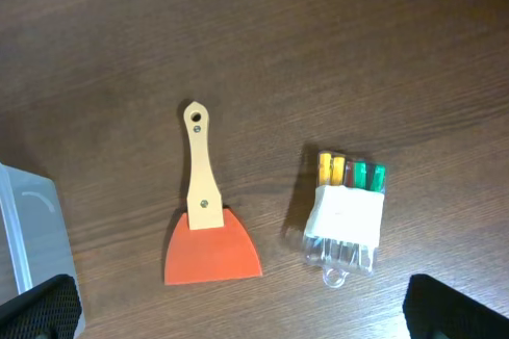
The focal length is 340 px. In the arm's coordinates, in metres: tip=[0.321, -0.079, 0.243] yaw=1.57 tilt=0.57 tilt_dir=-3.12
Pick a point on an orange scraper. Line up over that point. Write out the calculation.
Orange scraper: at (212, 256)
Spot straight below the gripper: (241, 237)
Offset right in the picture ≈ -0.029 m
Offset up in the picture ≈ -0.019 m
Picture right, in the arm's axes = (cos(yaw), sin(yaw)) = (cos(1.57), sin(1.57)) = (0.001, 1.000)
Picture up, in the arm's axes = (-sin(yaw), cos(yaw)) = (-1.000, 0.001)
Move = offset right × picture right + offset up × picture up = -0.029 × (0.001, 1.000) + (-0.019) × (-1.000, 0.001) = (0.019, -0.029) m
New position = tip + move = (0.321, -0.079) + (0.019, -0.029) = (0.340, -0.108) m
Distance to move = √(0.019² + (-0.029)²) = 0.035 m
Lined up before the move (within 0.02 m)? 0.035 ≥ 0.02, so no
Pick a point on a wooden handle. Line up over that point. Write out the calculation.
Wooden handle: at (203, 200)
Spot straight below the gripper: (241, 237)
Offset right in the picture ≈ -0.038 m
Offset up in the picture ≈ 0.037 m
Picture right, in the arm's axes = (cos(yaw), sin(yaw)) = (cos(1.57), sin(1.57)) = (0.001, 1.000)
Picture up, in the arm's axes = (-sin(yaw), cos(yaw)) = (-1.000, 0.001)
Move = offset right × picture right + offset up × picture up = -0.038 × (0.001, 1.000) + 0.037 × (-1.000, 0.001) = (-0.037, -0.038) m
New position = tip + move = (0.321, -0.079) + (-0.037, -0.038) = (0.284, -0.117) m
Distance to move = √((-0.037)² + (-0.038)²) = 0.053 m
Lined up before the move (within 0.02 m)? 0.053 ≥ 0.02, so no
